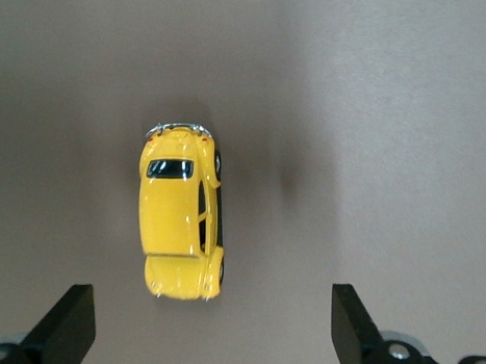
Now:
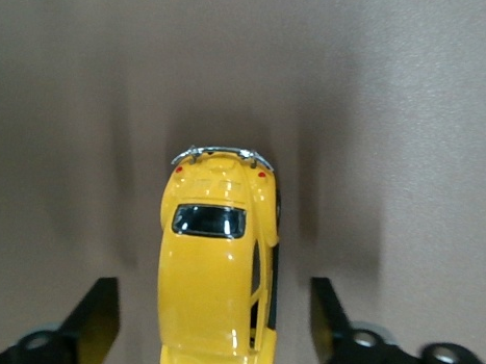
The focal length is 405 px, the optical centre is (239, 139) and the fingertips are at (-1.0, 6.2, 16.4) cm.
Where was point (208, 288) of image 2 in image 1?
[171, 211]
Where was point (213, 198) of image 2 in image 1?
[173, 155]
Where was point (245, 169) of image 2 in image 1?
[193, 136]
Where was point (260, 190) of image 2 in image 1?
[204, 149]
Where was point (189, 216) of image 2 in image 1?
[158, 167]
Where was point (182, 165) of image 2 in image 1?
[153, 137]
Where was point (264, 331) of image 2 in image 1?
[213, 246]
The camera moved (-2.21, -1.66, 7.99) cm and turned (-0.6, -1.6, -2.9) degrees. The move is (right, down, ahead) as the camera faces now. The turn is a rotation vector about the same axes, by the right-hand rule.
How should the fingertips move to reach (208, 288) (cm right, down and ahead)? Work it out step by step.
In image 1: (171, 211)
Lens distortion: small
Corrected for the turn = (171, 211) rotated by (0.6, 1.6, 2.9) degrees = (179, 203)
Disparity in y = 203 - 288 = -85 px
Pixels from centre = 203 - 139 = 64 px
Depth = (focal length × move down - pixels from centre × move ahead) / disparity = (405 × (-1.66) - 64 × 7.99) / (-85) = (-672.3 - 511.36) / (-85) = -1183.66 / (-85) = 13.9 cm
Right of the camera = (x - centre x) × depth / focal length = (208 - 239) × 13.9 / 405 = -1.1 cm
Down from the camera = (y - centre y) × depth / focal length = (288 - 139) × 13.9 / 405 = 5.1 cm
Offset = (right, down, depth) - fingertips = (-1.1, 5.1, 13.9) - (-1.0, 6.2, 16.4) = (-0.1, -1.1, -2.5) cm
Would the fingertips close on that exact spot? maybe
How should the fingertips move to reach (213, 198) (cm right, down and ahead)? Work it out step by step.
In image 1: (173, 155)
Lens distortion: small
Corrected for the turn = (173, 155) rotated by (0.6, 1.6, 2.9) degrees = (184, 148)
Disparity in y = 148 - 198 = -50 px
Pixels from centre = 148 - 139 = 9 px
Depth = (focal length × move down - pixels from centre × move ahead) / disparity = (405 × (-1.66) - 9 × 7.99) / (-50) = (-672.3 - 71.91) / (-50) = -744.21 / (-50) = 14.9 cm
Right of the camera = (x - centre x) × depth / focal length = (213 - 239) × 14.9 / 405 = -1.0 cm
Down from the camera = (y - centre y) × depth / focal length = (198 - 139) × 14.9 / 405 = 2.2 cm
Offset = (right, down, depth) - fingertips = (-1.0, 2.2, 14.9) - (-1.0, 6.2, 16.4) = (0.0, -4.0, -1.5) cm
Would the fingertips close on that exact spot? no
